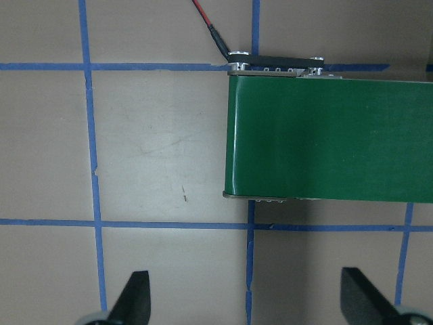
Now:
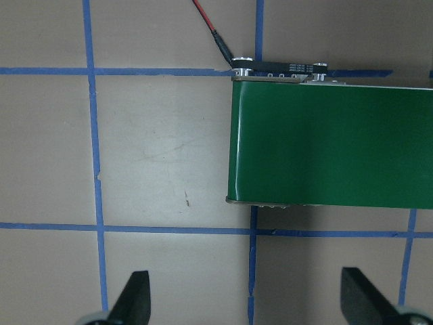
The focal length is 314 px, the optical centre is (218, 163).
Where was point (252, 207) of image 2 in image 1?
[249, 202]
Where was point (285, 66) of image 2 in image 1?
[281, 60]
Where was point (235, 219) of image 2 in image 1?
[232, 213]
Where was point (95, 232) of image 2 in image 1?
[93, 228]
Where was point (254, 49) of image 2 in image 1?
[250, 43]
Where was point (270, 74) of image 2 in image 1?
[267, 69]
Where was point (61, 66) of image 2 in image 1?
[57, 62]
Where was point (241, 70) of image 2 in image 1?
[237, 64]
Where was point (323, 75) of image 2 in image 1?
[320, 69]
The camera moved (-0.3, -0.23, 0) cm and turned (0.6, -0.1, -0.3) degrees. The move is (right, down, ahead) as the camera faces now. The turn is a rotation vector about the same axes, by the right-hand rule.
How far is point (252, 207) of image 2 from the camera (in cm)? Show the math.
Match in image 1: (249, 202)
Lens distortion: small
With the camera's turn undone = (249, 202) rotated by (-0.6, 0.1, 0.3) degrees = (249, 206)
Disparity in x = 249 - 252 = -3 px, too small to triangulate
Depth by eye ≈ 47.9 cm
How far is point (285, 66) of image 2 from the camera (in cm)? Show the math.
Match in image 1: (281, 60)
Lens distortion: small
With the camera's turn undone = (281, 60) rotated by (-0.6, 0.1, 0.3) degrees = (282, 64)
Disparity in x = 282 - 285 = -3 px, too small to triangulate
Depth by eye ≈ 38.3 cm
